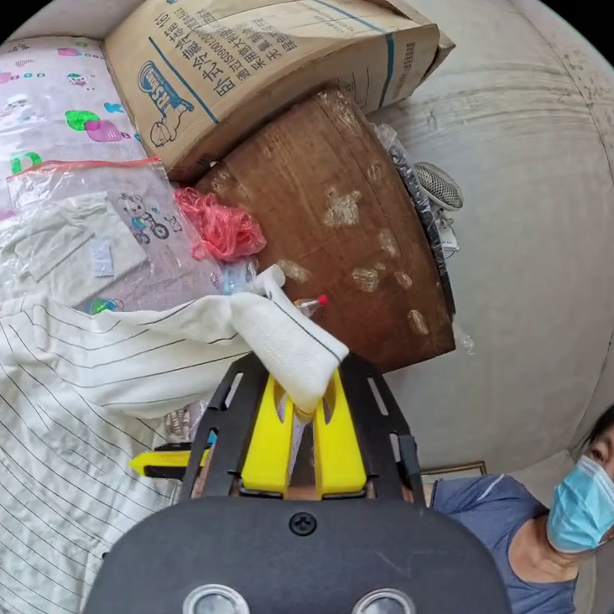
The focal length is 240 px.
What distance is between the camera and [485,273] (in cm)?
125.0

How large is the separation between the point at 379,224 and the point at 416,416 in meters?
1.825

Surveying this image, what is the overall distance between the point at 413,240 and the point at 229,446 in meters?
0.789

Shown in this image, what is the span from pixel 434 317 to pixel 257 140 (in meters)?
0.857

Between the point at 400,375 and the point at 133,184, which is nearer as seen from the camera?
the point at 133,184

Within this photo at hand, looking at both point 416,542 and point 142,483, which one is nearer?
point 416,542

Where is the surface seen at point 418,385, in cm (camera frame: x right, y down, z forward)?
(91.6, 60.4, 171.0)

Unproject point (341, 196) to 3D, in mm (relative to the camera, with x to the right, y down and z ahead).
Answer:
(108, -346, 700)

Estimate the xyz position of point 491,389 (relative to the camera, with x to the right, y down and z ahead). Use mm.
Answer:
(1577, 626, 1545)

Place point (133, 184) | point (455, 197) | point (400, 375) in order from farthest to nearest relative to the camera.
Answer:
1. point (400, 375)
2. point (455, 197)
3. point (133, 184)

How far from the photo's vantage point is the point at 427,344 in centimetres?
85.7

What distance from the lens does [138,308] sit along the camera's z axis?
45.1 cm

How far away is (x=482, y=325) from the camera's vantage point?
4.540 feet

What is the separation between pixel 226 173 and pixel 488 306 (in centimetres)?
165.8

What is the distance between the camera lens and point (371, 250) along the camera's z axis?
2.474ft

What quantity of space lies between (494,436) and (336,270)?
8.087ft

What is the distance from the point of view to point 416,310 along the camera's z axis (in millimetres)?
809

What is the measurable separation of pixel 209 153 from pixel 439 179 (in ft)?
2.680

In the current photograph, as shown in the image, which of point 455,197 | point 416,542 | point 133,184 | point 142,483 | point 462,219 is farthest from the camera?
point 462,219

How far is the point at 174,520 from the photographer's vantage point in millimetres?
35

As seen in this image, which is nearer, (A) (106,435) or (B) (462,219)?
(A) (106,435)

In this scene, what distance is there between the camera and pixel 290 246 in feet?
2.622

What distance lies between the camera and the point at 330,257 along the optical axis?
0.792 m
